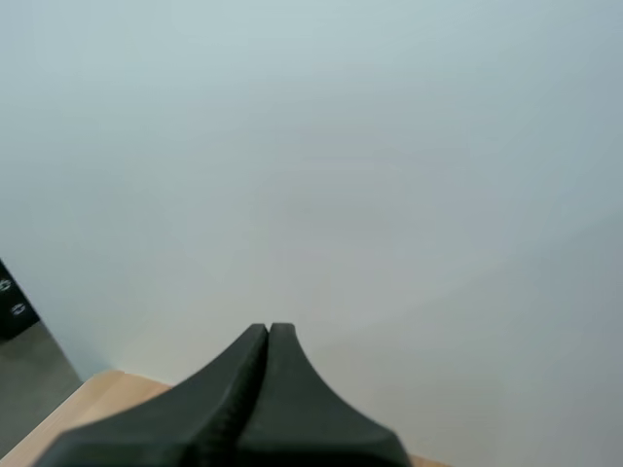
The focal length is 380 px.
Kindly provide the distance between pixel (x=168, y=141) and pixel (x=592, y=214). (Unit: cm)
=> 38.8 cm
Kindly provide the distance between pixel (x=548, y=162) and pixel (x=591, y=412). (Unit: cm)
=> 27.1 cm
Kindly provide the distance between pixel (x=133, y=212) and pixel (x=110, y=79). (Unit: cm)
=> 16.0 cm
